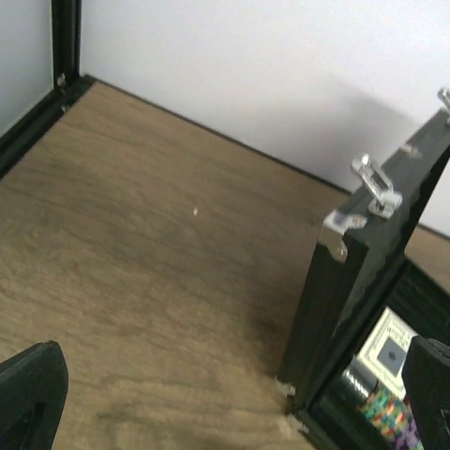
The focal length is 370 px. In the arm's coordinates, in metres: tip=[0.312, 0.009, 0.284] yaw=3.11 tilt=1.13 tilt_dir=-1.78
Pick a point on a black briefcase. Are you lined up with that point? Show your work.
Black briefcase: at (357, 391)
Where the gripper would land if it went straight down: below the image
Offset right in the image ≈ 0.216 m
Offset up in the image ≈ 0.067 m
Image right, in the arm's axes = (cos(yaw), sin(yaw)) = (cos(3.11), sin(3.11)) = (-1.000, 0.032)
Image up, in the arm's axes = (-sin(yaw), cos(yaw)) = (-0.032, -1.000)
Move = offset right × image right + offset up × image up = 0.216 × (-1.000, 0.032) + 0.067 × (-0.032, -1.000) = (-0.218, -0.060) m
Goal = tip + move = (0.312, 0.009) + (-0.218, -0.060) = (0.094, -0.051) m
Distance to move = √((-0.218)² + (-0.060)²) = 0.226 m
Lined up (within 0.02 m)? 0.226 ≥ 0.02, so no
